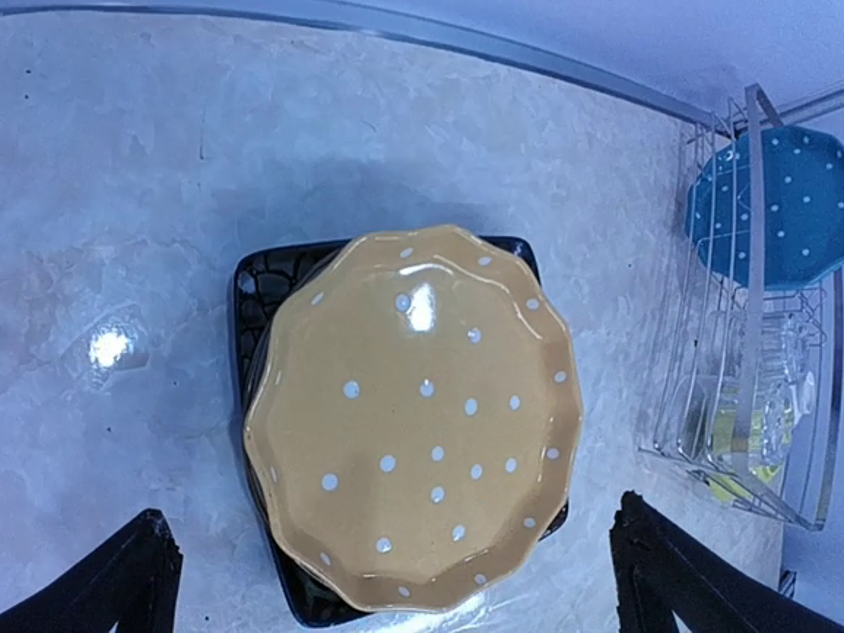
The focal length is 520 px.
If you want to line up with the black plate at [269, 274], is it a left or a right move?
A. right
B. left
B. left
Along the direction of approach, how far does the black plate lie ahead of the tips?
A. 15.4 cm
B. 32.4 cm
A. 15.4 cm
